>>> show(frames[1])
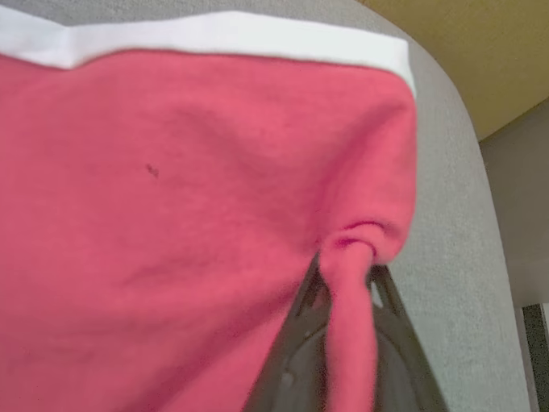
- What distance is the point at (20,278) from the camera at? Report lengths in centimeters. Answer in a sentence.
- From where the picture was taken, the point at (20,278) is about 13.3 cm away.
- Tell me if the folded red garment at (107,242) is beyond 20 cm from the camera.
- nope
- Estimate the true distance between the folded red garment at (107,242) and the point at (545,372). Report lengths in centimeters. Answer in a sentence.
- The straight-line distance between the folded red garment at (107,242) and the point at (545,372) is 80.3 cm.
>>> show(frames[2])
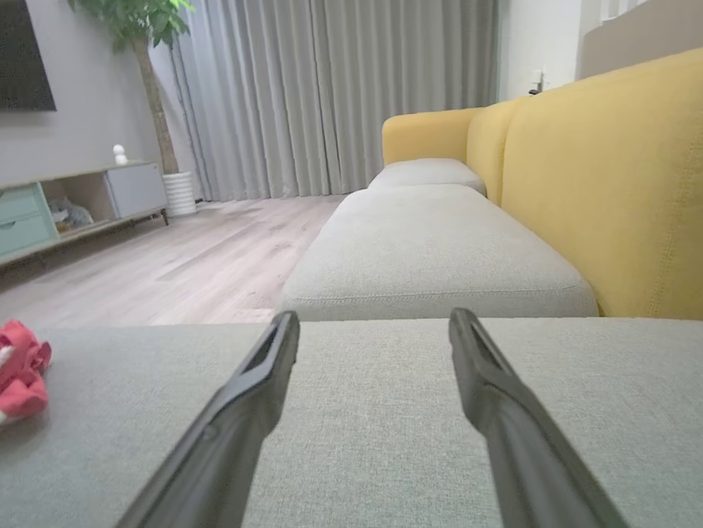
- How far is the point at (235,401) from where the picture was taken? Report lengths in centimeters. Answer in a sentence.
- The camera sees the point at (235,401) at a depth of 7.6 cm.
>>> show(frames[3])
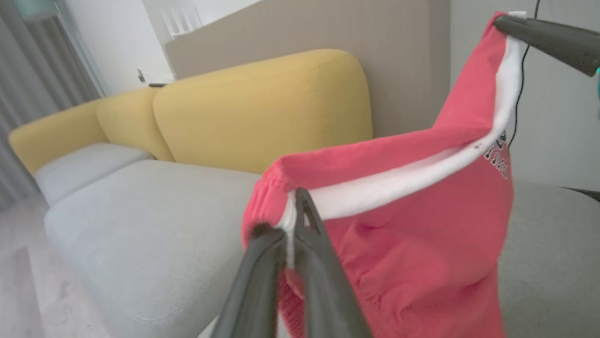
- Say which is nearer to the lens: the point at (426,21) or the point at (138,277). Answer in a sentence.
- Looking at the point at (426,21) and the point at (138,277), what sits nearer the lens is the point at (138,277).
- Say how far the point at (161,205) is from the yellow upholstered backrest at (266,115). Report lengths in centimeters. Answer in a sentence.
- A string stretched from the point at (161,205) to the yellow upholstered backrest at (266,115) would measure 44.1 cm.
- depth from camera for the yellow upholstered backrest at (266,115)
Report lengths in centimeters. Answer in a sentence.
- The distance from the camera to the yellow upholstered backrest at (266,115) comes out to 83.9 cm.
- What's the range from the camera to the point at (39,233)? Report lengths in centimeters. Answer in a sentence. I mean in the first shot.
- From where the picture was taken, the point at (39,233) is about 14.1 cm away.
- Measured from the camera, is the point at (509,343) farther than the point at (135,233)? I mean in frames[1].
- yep
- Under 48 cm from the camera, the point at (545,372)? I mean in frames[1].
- nope
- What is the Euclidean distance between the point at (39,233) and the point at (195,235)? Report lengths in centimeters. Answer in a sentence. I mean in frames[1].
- Taking depth into account, the point at (39,233) and the point at (195,235) are 4.9 cm apart.
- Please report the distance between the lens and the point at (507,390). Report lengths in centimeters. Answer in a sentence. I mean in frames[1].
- From the lens, the point at (507,390) is about 20.2 cm away.
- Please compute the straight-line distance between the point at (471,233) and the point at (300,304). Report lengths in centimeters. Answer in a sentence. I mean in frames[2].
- The vector from the point at (471,233) to the point at (300,304) has a length of 39.9 cm.
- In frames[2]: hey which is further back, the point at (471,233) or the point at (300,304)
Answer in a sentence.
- Of the point at (471,233) and the point at (300,304), the one with the larger depth is the point at (471,233).
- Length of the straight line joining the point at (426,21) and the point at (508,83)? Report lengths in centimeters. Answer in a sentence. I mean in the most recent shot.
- The distance from the point at (426,21) to the point at (508,83) is 66.2 cm.
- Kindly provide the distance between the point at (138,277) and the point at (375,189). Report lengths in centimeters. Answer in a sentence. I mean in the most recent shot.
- Between the point at (138,277) and the point at (375,189), the distance is 63.2 cm.
